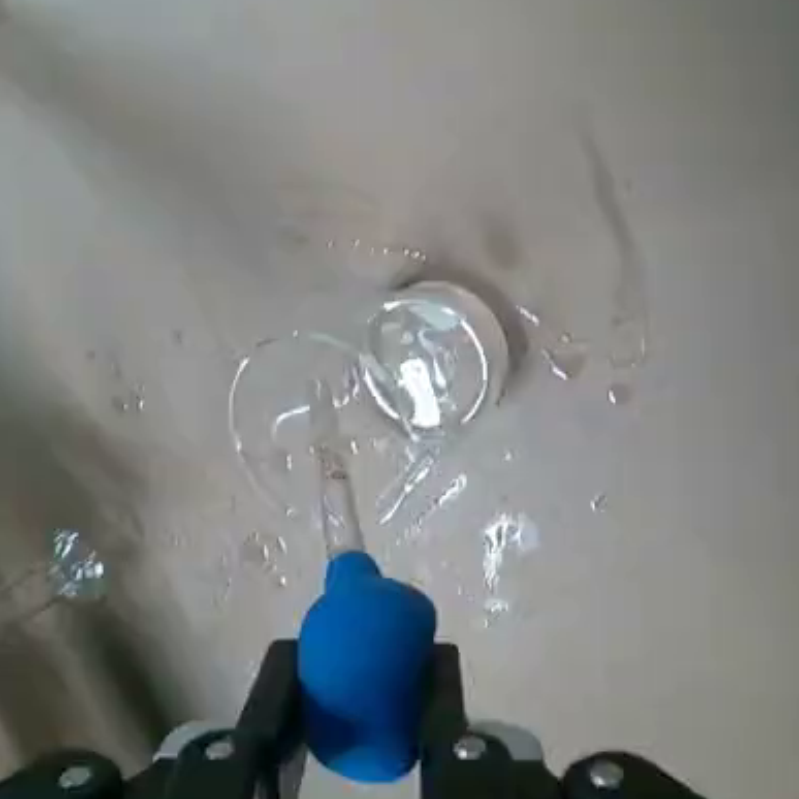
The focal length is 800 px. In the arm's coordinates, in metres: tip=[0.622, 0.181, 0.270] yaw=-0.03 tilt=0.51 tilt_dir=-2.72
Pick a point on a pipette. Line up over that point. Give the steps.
Pipette: pixel (368, 667)
Going straight down, the gripper lands at: (647, 348)
Error right in the image: about 0.010 m, after correcting for the viewing angle (in raw pixels, the point is left of the landing spot)
Error up in the image: about 0.016 m, after correcting for the viewing angle (in raw pixels, the point is below the landing spot)
Image right, in the arm's axes = (cos(yaw), sin(yaw)) = (cos(-0.03), sin(-0.03)) = (1.000, -0.030)
Image up, in the arm's axes = (-sin(yaw), cos(yaw)) = (0.030, 1.000)
Move = error right * image right + error up * image up = 0.010 * (1.000, -0.030) + 0.016 * (0.030, 1.000) = (0.010, 0.016) m
Goal = tip + move = (0.622, 0.181) + (0.010, 0.016) = (0.632, 0.197) m
Length of the move = sqrt(0.010^2 + 0.016^2) = 0.019 m
Lined up already (within 0.02 m)? 0.019 < 0.02, so yes
